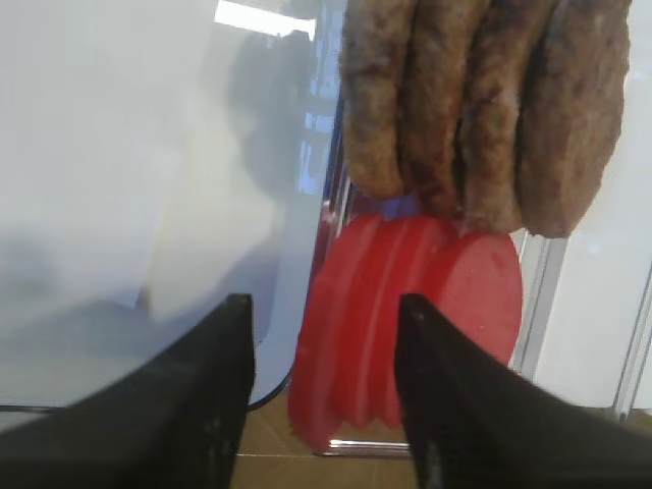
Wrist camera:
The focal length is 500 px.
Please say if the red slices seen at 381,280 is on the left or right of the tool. Right
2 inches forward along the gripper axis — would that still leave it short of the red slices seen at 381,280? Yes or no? No
